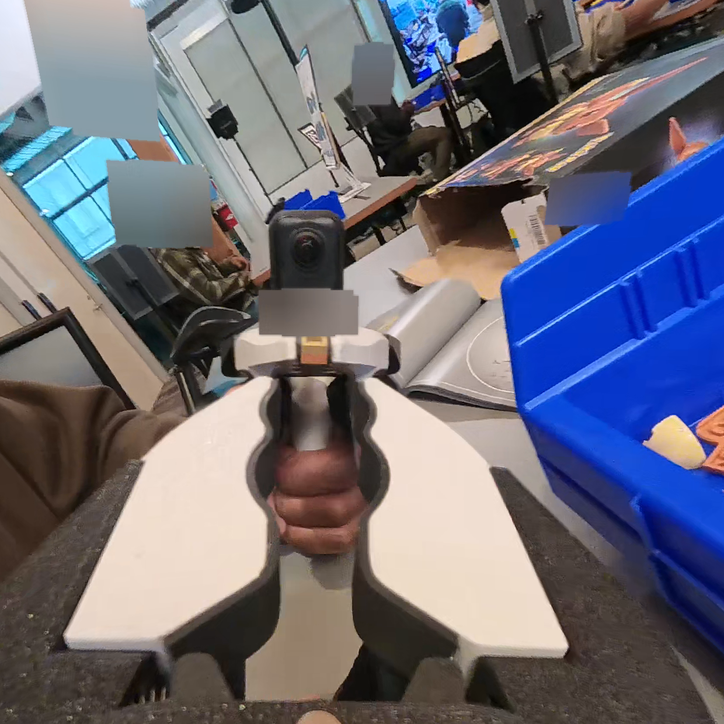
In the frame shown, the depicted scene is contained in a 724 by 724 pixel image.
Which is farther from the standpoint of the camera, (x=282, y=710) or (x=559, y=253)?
(x=559, y=253)

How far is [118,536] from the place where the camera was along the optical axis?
0.234 feet

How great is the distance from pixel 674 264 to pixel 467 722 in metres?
0.20

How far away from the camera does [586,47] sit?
2.01 metres

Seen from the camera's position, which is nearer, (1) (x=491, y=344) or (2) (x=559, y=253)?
(2) (x=559, y=253)

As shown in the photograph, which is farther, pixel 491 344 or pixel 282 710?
pixel 491 344

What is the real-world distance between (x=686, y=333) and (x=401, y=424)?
0.15m

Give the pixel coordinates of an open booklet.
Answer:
(450, 339)

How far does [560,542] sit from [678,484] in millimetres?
82

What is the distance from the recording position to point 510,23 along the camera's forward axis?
1848 millimetres

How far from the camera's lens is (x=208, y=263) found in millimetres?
2618

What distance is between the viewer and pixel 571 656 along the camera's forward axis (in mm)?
61

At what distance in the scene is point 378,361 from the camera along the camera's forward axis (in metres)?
0.19

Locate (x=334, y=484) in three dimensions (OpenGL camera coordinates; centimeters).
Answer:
(-1.4, -6.2, -22.6)

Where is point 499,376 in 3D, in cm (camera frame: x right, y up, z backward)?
(9.7, -1.4, -34.9)

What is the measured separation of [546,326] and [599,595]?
134 mm

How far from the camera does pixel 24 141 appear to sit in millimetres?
4266

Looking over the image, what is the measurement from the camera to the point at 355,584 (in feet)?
0.25
